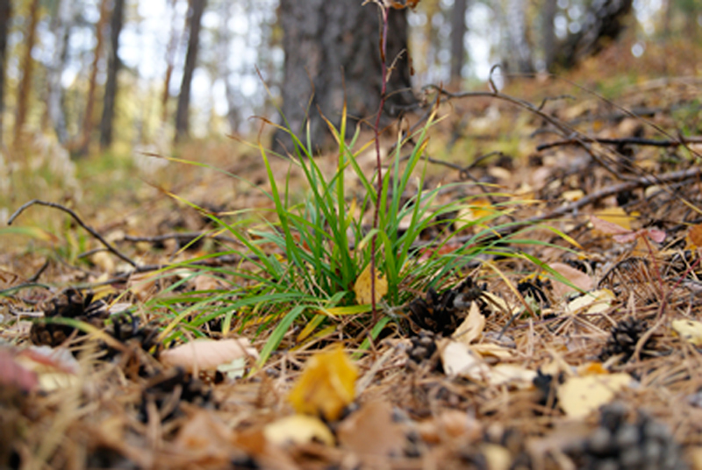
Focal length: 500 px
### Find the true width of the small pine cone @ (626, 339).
2.8 cm

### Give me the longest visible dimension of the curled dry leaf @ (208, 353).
6.6 cm

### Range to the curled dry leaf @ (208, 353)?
34.5 cm

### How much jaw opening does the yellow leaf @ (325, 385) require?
3.7 cm

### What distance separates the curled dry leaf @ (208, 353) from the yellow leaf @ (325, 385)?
12.1 cm

